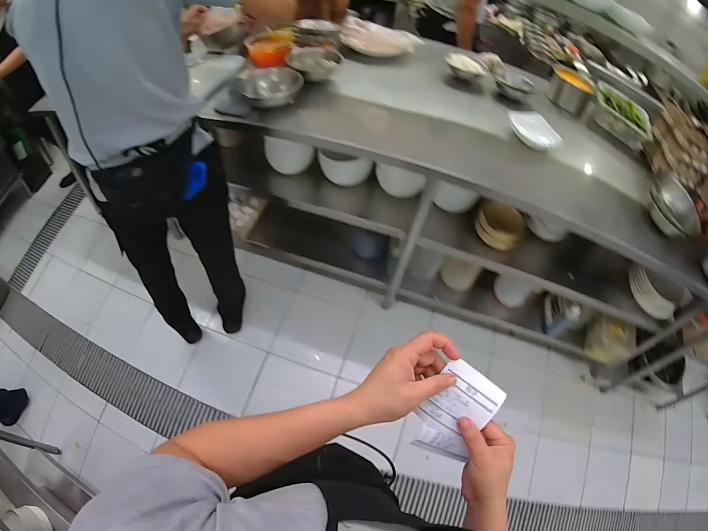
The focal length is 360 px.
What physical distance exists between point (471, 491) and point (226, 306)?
124.8cm

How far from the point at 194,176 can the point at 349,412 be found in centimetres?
66.3

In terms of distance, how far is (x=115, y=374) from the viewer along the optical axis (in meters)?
1.315

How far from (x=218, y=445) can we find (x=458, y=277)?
1.235 m

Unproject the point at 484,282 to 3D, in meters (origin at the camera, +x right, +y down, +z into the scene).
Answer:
(0.535, 0.066, 1.423)

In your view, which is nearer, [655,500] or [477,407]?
[477,407]

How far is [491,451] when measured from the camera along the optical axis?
0.325m

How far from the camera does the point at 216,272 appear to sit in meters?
1.227

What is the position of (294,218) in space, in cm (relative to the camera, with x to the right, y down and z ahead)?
(-30.1, -23.9, 179.9)

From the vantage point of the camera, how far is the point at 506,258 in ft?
4.044

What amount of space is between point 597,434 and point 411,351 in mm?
1644

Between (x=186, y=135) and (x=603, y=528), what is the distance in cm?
219.6

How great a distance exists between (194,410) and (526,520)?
150.4 centimetres

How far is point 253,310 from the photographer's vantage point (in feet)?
5.087

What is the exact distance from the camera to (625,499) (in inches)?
44.48

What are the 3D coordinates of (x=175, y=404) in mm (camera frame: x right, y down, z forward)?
(-767, 574, 1328)

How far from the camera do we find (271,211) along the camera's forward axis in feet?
6.248

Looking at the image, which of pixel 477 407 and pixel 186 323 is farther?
pixel 186 323

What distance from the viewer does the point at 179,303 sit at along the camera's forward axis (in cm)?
132.1

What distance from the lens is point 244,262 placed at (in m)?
1.634

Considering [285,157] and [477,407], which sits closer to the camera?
[477,407]
